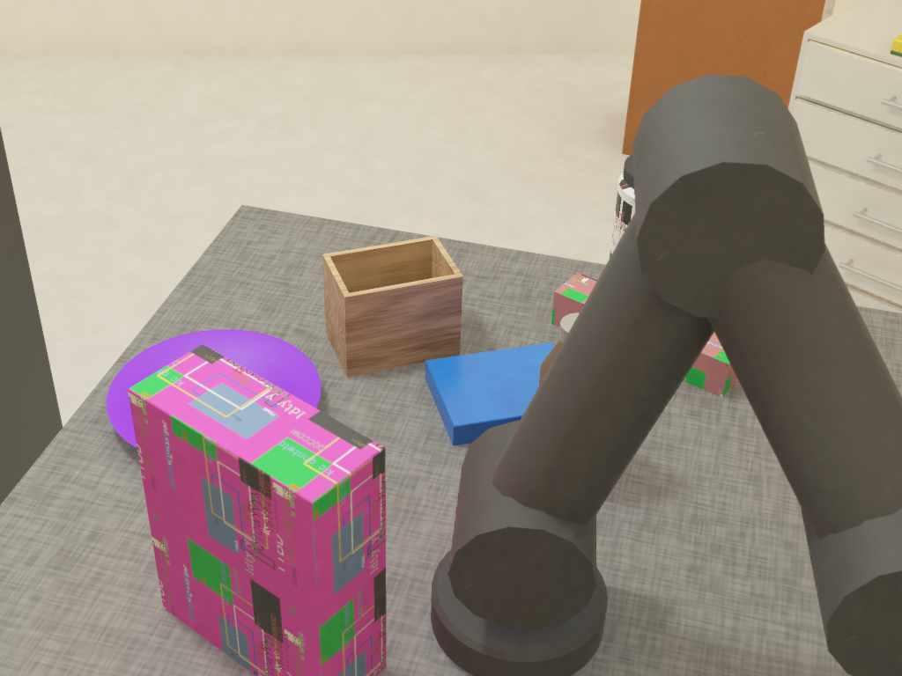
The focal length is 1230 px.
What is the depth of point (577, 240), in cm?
282.4
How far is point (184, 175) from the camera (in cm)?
301.6
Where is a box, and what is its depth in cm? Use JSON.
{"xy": [484, 388], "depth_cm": 108.1}
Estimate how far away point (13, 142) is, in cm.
312.9
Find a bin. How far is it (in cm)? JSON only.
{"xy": [392, 311], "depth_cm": 109.8}
